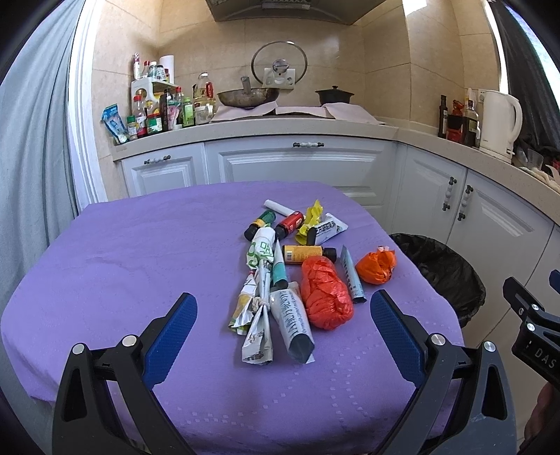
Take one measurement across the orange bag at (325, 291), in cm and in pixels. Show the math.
Real size ≈ 4.3 cm
Edges: (303, 299), (346, 285)
Size in the image = √((346 - 303)² + (299 - 285)²) = 45 px
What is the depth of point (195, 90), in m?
0.795
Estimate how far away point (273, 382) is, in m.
0.145
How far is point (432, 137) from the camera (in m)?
0.546
